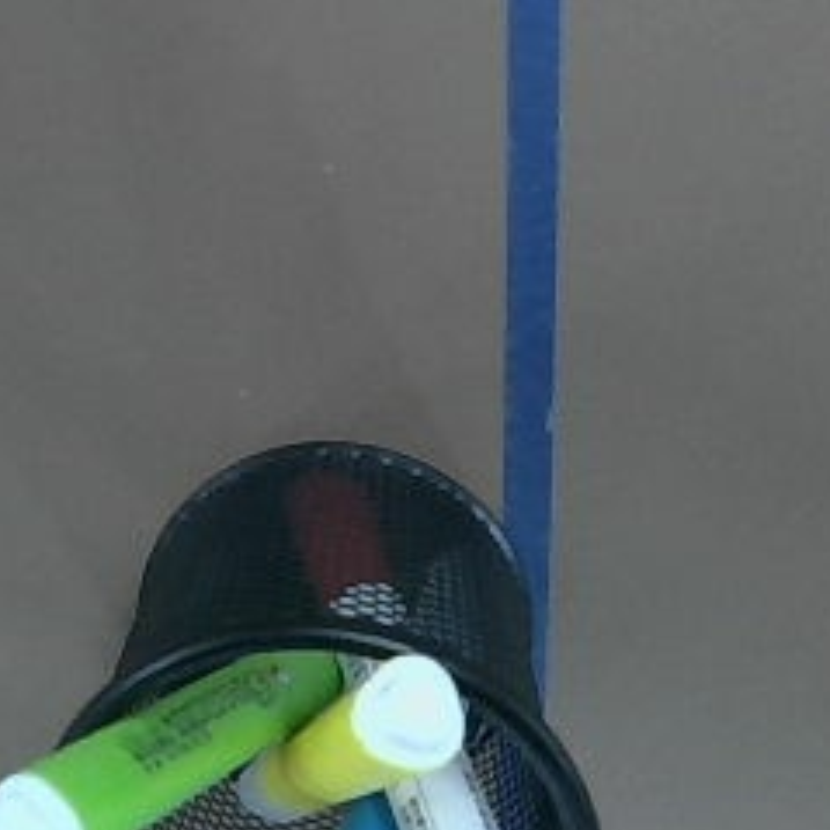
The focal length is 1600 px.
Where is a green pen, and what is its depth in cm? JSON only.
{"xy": [53, 817], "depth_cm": 21.1}
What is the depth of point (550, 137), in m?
0.309
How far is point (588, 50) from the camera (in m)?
0.304
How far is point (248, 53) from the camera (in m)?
0.309
